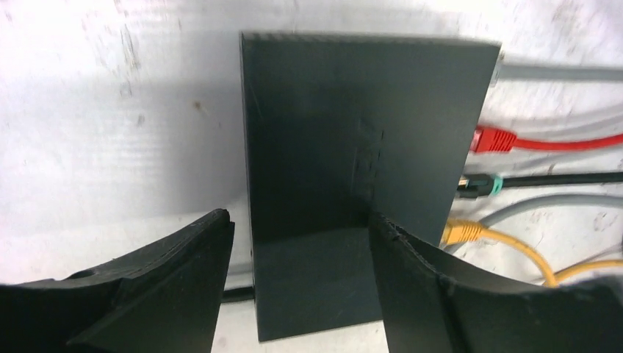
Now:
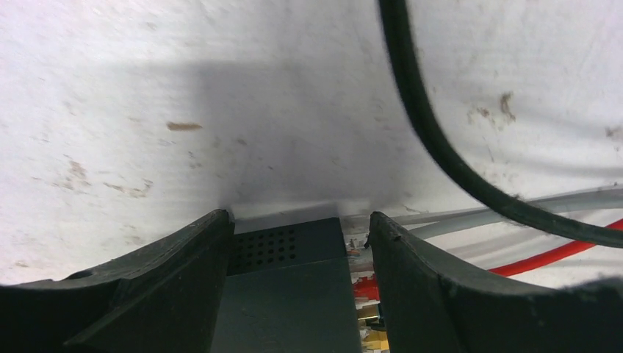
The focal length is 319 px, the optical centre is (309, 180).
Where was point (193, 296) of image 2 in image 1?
on the gripper
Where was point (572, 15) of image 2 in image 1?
[588, 122]
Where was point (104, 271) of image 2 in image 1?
on the gripper
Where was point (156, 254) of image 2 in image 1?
on the gripper
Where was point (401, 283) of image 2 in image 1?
on the gripper
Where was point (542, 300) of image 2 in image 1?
on the gripper
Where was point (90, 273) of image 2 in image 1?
on the gripper
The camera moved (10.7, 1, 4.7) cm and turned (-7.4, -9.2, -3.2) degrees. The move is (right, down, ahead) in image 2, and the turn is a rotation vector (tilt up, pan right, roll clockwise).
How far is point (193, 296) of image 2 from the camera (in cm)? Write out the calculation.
Match in image 1: it moves with the camera, so can't triangulate
Depth by eye ≈ 10.3 cm
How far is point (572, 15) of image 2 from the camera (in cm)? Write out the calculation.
Match in image 1: (588, 122)
Lens distortion: small
Corrected for the turn = (588, 122) rotated by (7.4, 9.2, 3.2) degrees = (712, 84)
Shift in x = 712 − 572 = 140 px
Pixels from centre = 712 − 309 = 403 px
Depth = (focal length × move right − pixels from centre × move ahead) ÷ shift = (319 × 10.7 − 403 × 4.7) ÷ 140 = (3413.3 − 1894.1) ÷ 140 = 1519.2 ÷ 140 = 10.9 cm
